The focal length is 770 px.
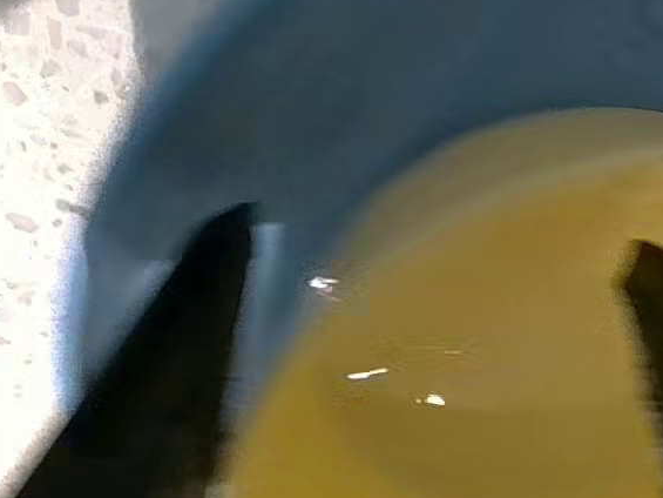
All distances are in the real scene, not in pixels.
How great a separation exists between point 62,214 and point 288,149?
4.5cm

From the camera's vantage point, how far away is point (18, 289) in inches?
5.94

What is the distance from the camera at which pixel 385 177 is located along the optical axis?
0.14 meters

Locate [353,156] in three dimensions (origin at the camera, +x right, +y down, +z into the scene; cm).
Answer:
(0.4, -1.6, 13.3)

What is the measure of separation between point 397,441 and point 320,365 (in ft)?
0.08

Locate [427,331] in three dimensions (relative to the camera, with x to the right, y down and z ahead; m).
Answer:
(0.019, 0.016, 0.148)

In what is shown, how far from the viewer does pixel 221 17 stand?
126 millimetres

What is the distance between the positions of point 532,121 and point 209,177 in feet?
0.18

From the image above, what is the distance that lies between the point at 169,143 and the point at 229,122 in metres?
0.01

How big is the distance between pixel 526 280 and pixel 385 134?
0.04 metres

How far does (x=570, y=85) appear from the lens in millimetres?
130

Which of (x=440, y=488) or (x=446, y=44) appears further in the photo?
(x=440, y=488)

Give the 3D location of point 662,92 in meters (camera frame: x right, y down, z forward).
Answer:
(0.058, -0.027, 0.131)

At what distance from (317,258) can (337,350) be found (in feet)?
0.06

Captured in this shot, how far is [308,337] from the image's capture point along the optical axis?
146 mm

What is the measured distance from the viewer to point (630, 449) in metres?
0.15

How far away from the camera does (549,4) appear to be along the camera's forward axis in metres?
0.12

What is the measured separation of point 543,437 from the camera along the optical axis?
15.6 centimetres

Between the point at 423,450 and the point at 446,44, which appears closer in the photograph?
the point at 446,44

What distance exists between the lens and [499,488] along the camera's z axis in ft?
0.51
